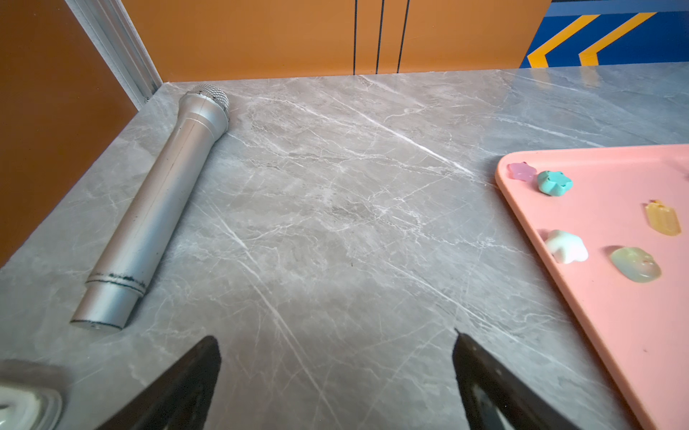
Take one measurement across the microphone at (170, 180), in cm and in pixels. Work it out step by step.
Physical size ≈ 22.1 cm
Edges: (94, 328), (218, 88)
Apparent size = √((218 - 94)² + (328 - 88)²) = 270 px
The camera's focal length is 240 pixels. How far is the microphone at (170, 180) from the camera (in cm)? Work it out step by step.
Distance from the camera = focal length × physical size / apparent size = 240 × 22.1 / 270 = 19.6 cm
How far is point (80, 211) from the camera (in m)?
0.212
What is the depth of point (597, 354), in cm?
13.8
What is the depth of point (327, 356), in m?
0.142
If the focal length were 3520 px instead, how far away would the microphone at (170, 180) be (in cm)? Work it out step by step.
Distance from the camera = focal length × physical size / apparent size = 3520 × 22.1 / 270 = 288.1 cm
